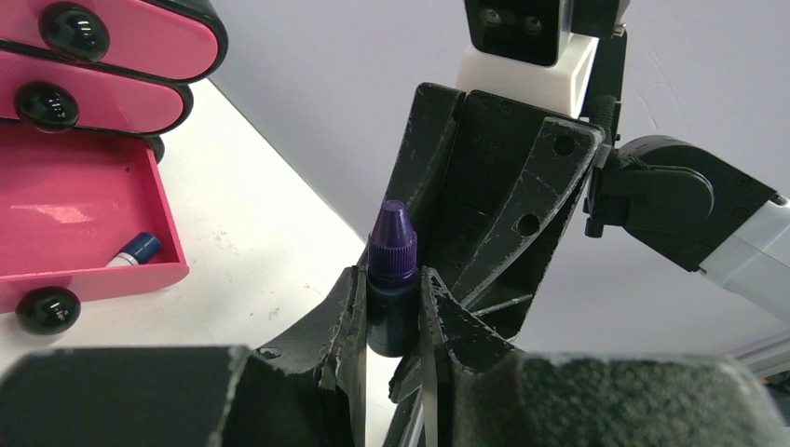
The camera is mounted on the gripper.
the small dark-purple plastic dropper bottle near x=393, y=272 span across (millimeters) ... 17
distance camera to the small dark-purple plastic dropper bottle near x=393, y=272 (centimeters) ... 13
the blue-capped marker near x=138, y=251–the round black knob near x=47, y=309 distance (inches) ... 3
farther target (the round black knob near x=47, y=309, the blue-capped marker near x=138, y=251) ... blue-capped marker
